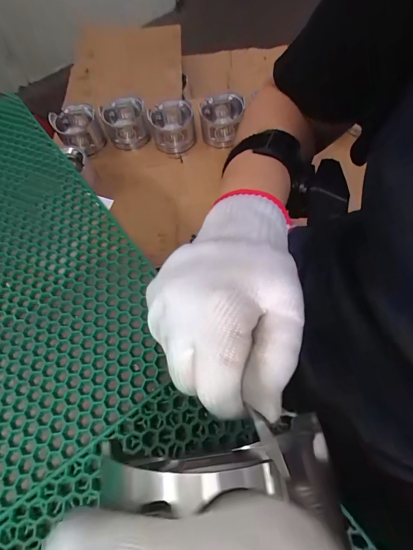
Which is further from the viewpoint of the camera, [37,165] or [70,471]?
[37,165]

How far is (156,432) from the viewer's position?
22.0cm

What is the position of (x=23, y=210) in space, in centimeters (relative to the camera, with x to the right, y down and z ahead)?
(-19.9, -7.0, 33.2)

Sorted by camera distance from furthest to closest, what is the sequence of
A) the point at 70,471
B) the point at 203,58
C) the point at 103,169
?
the point at 203,58 → the point at 103,169 → the point at 70,471

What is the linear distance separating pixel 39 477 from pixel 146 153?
0.760 meters

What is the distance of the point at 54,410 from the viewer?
23.6cm

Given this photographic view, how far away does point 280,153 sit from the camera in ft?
0.779

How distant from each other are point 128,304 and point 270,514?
20.4cm

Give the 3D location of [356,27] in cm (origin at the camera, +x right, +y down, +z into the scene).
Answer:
(11.5, -19.1, 23.5)

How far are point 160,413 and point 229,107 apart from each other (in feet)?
2.606

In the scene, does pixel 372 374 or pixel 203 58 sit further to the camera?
pixel 203 58

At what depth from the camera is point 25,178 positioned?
13.84 inches

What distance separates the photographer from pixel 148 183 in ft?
2.614

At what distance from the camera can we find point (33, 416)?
0.234m

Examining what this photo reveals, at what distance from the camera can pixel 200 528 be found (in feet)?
0.304

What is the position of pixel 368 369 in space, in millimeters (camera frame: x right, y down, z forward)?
(161, 94, 303)

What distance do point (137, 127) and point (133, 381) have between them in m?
0.703

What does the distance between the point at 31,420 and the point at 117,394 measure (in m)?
0.067

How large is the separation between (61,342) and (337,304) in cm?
26.7

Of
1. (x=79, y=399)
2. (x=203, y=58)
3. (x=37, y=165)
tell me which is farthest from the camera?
(x=203, y=58)

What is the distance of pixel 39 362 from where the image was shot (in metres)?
0.253

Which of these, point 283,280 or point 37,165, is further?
point 37,165

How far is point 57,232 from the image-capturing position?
0.316m
